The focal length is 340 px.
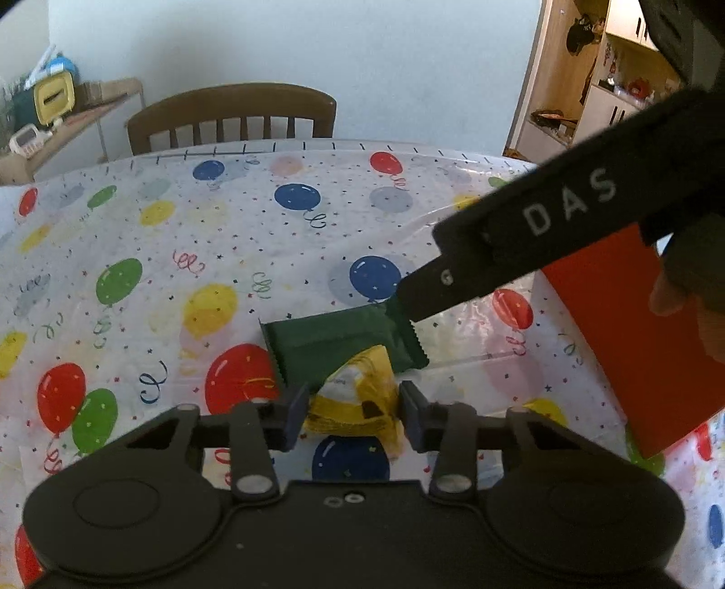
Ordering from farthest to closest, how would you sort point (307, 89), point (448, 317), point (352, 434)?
point (307, 89) → point (448, 317) → point (352, 434)

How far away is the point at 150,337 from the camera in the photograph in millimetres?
184

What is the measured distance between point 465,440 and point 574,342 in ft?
0.643

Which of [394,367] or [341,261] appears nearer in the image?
[394,367]

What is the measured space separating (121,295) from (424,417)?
0.730ft

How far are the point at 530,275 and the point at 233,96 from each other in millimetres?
635

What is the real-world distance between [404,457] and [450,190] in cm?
29.1

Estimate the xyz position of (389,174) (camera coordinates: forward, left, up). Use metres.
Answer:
(0.355, -0.037, 0.150)

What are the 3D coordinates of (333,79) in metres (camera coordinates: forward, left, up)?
(0.838, 0.068, 0.685)

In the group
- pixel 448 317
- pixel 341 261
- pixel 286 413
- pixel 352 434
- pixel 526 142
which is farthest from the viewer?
pixel 526 142

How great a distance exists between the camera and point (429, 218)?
0.988 ft

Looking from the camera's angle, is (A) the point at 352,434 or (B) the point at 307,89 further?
(B) the point at 307,89

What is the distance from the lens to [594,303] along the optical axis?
8.32 inches

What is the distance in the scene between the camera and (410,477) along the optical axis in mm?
147

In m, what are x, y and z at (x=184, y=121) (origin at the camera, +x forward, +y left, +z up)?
(0.553, 0.355, 0.387)

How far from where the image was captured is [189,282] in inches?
8.63

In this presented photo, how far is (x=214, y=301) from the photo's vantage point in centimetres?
21.0

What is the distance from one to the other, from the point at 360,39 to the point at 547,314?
95.2 cm

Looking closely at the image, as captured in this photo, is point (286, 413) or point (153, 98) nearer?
point (286, 413)

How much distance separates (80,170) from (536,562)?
56.8cm

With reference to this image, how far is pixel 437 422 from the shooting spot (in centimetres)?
10.0

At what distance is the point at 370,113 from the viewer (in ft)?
3.102

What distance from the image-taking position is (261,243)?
25.4 cm
